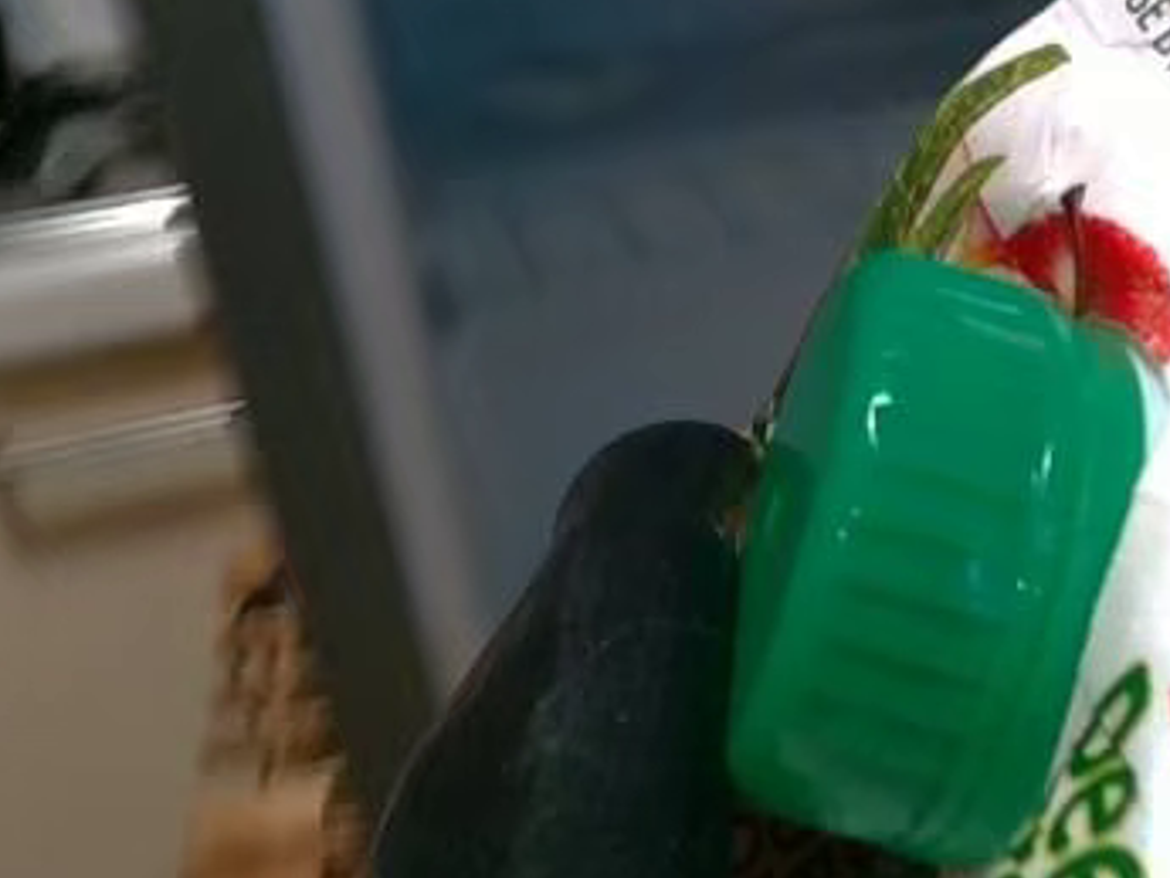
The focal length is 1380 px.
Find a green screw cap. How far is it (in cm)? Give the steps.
Position in the image: (964, 425)
Edges: (842, 832), (1005, 283)
Size in pixels = √((1005 − 842)² + (832 − 283)²) = 573 px
True size ≈ 2.6 cm
Depth = focal length × true size ÷ size in pixels = 1380 × 2.6 ÷ 573 = 6.3 cm
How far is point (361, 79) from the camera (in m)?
0.240
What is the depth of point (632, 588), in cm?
6.6
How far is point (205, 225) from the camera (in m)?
0.233
